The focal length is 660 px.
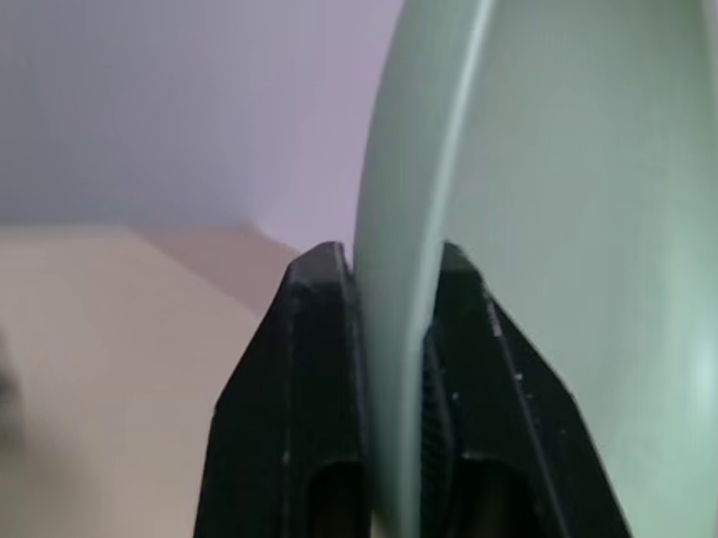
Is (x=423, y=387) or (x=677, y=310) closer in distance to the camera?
(x=423, y=387)

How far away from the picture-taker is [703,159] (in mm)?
190

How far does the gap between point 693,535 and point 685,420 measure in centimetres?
2.9

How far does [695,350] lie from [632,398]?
2.6 cm

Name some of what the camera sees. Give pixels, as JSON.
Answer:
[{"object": "green plate", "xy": [563, 149]}]

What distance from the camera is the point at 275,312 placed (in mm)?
70

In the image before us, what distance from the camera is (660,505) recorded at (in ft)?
0.609

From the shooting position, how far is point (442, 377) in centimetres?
6.3

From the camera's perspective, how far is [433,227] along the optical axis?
0.216ft

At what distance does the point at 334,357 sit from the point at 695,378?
16.6cm

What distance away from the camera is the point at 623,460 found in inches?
7.26

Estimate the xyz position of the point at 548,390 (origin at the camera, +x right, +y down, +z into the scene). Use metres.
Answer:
(0.018, 0.012, 0.066)

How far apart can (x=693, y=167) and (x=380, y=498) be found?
160 millimetres

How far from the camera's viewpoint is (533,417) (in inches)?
2.51

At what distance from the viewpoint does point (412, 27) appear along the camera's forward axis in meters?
0.073

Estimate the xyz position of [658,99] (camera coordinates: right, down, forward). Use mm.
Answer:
(79, -45, 177)

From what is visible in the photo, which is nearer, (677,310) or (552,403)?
(552,403)
